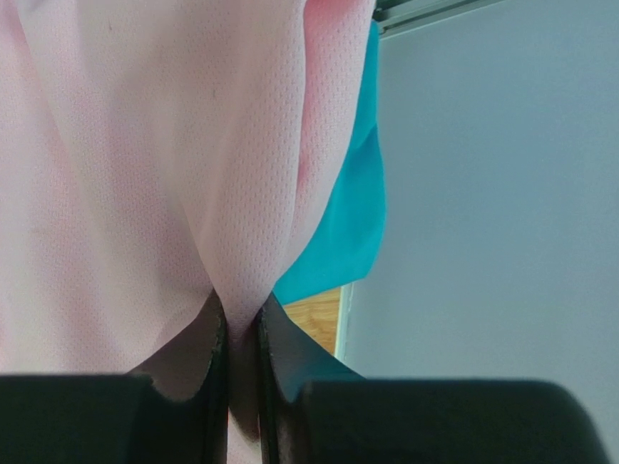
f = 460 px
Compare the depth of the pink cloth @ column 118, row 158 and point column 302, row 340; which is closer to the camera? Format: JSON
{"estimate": "point column 302, row 340"}
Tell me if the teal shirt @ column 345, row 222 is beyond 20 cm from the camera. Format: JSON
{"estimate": true}
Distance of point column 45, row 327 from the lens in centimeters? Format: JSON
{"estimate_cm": 19.1}
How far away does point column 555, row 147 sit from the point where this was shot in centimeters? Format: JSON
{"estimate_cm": 34.3}
